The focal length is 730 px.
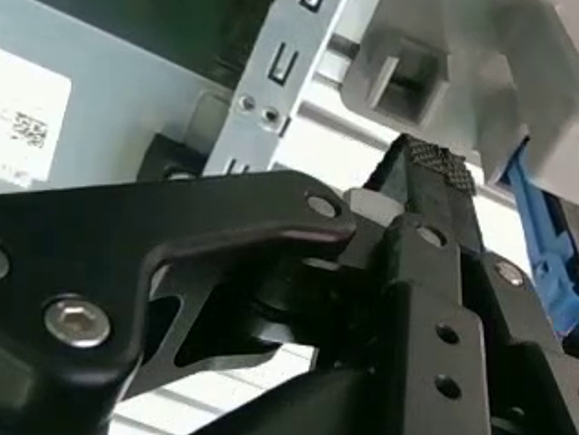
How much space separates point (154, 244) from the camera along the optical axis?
0.296 feet

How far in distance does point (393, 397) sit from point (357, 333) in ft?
0.10

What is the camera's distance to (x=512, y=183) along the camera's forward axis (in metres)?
0.33

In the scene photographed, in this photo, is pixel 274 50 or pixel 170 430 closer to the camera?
pixel 274 50

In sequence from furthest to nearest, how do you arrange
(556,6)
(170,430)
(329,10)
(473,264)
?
1. (170,430)
2. (556,6)
3. (329,10)
4. (473,264)

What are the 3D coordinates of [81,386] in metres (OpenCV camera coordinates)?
(-0.019, 0.016, 0.070)

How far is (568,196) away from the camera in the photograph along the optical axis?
0.749ft

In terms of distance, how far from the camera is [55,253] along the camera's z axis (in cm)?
8.2

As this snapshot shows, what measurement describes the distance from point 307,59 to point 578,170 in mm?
97

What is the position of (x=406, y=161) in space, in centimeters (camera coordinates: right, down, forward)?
(2.5, -1.2, 15.4)

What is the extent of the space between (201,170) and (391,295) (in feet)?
0.42

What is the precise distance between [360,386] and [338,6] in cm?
11.7

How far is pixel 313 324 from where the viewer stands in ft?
0.36

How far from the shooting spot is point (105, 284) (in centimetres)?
8.1

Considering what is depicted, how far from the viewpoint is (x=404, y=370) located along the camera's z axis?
81mm

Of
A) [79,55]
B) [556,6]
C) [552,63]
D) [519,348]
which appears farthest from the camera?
[556,6]

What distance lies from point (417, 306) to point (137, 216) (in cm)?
3.8

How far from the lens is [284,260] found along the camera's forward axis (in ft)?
0.35

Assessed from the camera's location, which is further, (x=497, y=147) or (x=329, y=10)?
(x=497, y=147)

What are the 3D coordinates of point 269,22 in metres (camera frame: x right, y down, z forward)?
(-0.005, -0.050, 0.187)

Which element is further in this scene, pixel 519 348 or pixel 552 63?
pixel 552 63

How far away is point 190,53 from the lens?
0.22 meters

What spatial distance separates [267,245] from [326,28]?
0.313 feet
